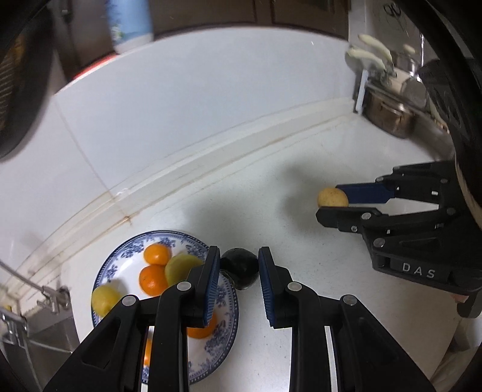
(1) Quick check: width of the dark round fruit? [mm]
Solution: around 26 mm
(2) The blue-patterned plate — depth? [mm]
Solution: around 234 mm
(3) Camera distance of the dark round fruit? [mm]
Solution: around 123 mm
